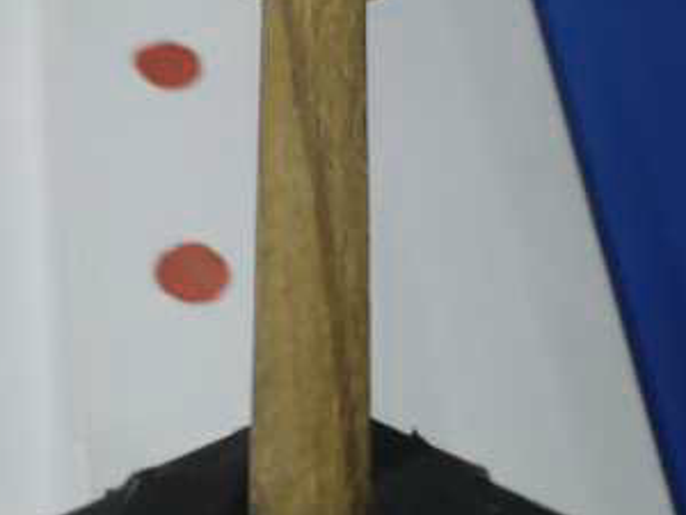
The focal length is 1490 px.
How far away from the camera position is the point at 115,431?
0.321 m

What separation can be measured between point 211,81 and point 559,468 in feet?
0.418

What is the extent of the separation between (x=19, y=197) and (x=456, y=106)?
4.80 inches

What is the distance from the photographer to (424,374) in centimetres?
35.6

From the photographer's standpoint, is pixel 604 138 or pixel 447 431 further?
pixel 604 138

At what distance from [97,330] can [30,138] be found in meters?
0.062

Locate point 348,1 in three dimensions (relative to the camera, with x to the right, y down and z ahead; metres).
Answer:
(0.000, -0.023, 0.135)

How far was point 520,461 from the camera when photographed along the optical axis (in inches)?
13.70

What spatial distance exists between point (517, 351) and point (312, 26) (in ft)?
0.793

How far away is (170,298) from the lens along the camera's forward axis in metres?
0.335

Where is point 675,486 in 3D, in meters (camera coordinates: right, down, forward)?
(0.081, 0.056, 0.360)

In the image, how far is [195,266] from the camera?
13.42 inches

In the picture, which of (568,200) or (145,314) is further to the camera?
(568,200)

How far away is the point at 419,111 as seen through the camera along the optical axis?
40.4cm

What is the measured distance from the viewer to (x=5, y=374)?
0.333 metres

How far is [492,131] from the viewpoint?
406 mm

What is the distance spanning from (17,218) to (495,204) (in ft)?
0.403

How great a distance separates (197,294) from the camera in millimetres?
337

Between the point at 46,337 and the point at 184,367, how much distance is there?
3.5 centimetres

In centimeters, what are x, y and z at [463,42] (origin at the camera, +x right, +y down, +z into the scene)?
(3.3, -6.0, 42.2)

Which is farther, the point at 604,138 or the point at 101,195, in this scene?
the point at 604,138
